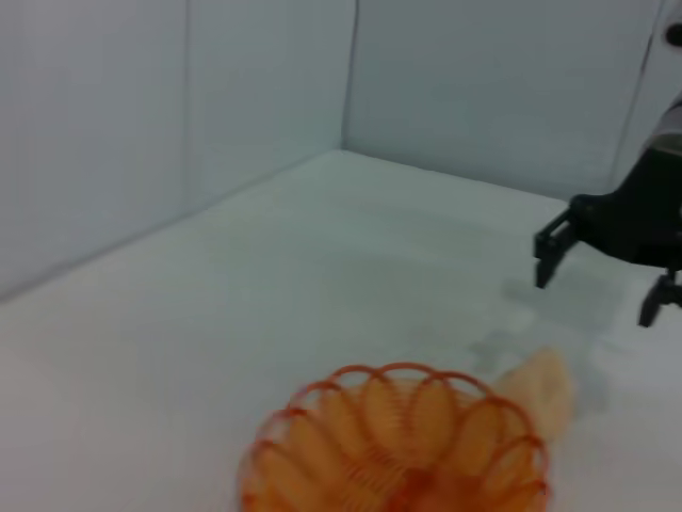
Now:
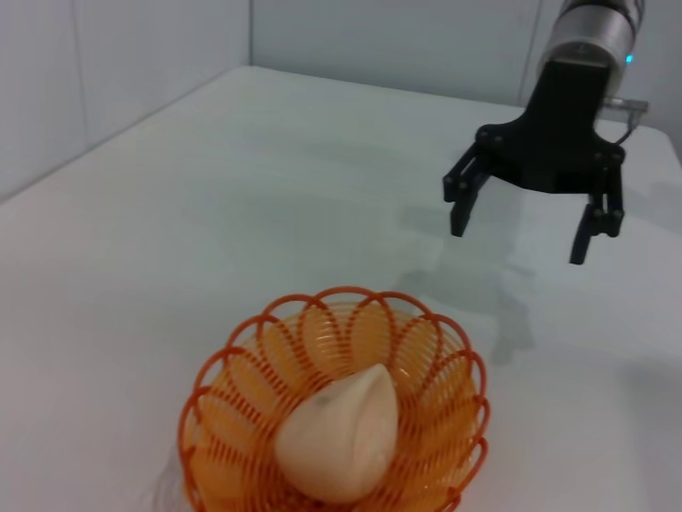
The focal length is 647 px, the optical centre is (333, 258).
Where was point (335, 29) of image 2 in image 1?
[425, 125]
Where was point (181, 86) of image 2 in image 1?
[276, 167]
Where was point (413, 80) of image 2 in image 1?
[498, 177]
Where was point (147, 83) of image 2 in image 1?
[246, 161]
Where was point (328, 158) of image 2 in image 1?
[406, 242]
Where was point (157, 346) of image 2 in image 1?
[223, 401]
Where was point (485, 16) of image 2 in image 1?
[574, 122]
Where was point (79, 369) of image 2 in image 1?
[150, 414]
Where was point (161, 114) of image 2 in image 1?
[255, 190]
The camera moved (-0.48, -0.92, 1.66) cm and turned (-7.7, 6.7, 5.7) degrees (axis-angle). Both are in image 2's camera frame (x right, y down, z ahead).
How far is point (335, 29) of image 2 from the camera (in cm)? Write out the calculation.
Match in image 1: (425, 125)
Lens distortion: small
With the camera's turn undone = (425, 125) rotated by (7.7, -6.7, -5.7) degrees = (332, 28)
Shift in x = 332 - 335 = -3 px, too small to triangulate
Estimated depth ≈ 92.1 cm
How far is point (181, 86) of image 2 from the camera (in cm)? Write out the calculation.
Match in image 1: (276, 167)
Lens distortion: small
With the camera's turn undone = (276, 167) rotated by (7.7, -6.7, -5.7) degrees = (182, 84)
Shift in y = 84 - 86 = -2 px, too small to triangulate
Estimated depth ≈ 79.5 cm
